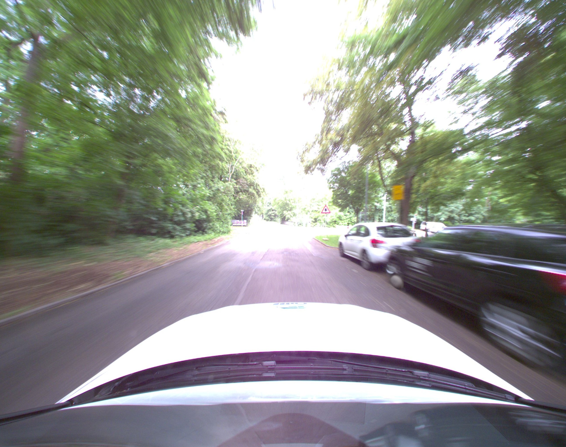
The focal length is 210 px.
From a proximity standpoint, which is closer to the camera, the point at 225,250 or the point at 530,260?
the point at 530,260

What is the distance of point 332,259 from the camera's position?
8.63m

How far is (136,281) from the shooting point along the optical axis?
560 centimetres

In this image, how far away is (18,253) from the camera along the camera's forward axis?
5673 mm

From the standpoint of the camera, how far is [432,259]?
3.64m

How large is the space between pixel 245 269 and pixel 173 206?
924 cm

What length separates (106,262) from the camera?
655 cm

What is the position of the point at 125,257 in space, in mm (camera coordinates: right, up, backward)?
(-5583, -1202, -7341)

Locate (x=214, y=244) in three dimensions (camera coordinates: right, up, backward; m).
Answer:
(-4.54, -1.39, -13.29)

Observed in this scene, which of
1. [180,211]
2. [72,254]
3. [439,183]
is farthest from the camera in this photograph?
[439,183]

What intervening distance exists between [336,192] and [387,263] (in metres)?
18.0

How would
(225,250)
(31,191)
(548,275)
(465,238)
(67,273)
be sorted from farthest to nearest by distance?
(225,250) > (31,191) > (67,273) > (465,238) > (548,275)

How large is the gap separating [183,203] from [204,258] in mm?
7304

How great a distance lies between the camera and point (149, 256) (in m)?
8.08

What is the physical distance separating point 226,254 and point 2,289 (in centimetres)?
636

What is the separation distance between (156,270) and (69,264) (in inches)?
81.8

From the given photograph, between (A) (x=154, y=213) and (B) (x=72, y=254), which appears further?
(A) (x=154, y=213)

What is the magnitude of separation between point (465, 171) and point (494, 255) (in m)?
19.8

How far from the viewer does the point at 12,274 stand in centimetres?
460

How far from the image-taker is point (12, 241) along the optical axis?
622cm

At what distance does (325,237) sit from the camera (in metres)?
20.3

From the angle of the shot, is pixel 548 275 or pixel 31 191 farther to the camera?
pixel 31 191

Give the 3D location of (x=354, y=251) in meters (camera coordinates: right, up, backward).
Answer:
(2.46, -1.04, -7.71)
